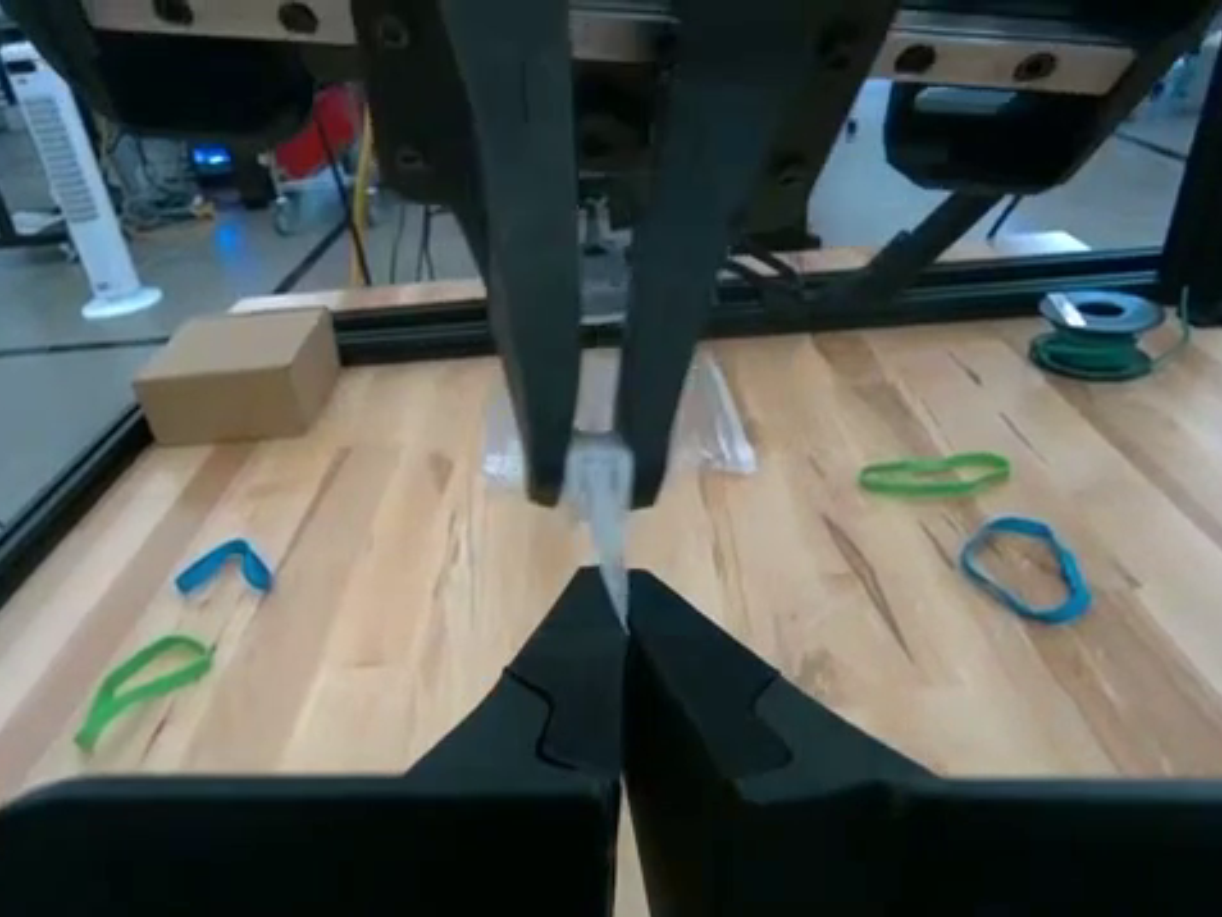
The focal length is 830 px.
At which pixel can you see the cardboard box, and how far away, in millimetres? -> x=239, y=372, 527 mm
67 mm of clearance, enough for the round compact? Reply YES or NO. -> No round compact visible
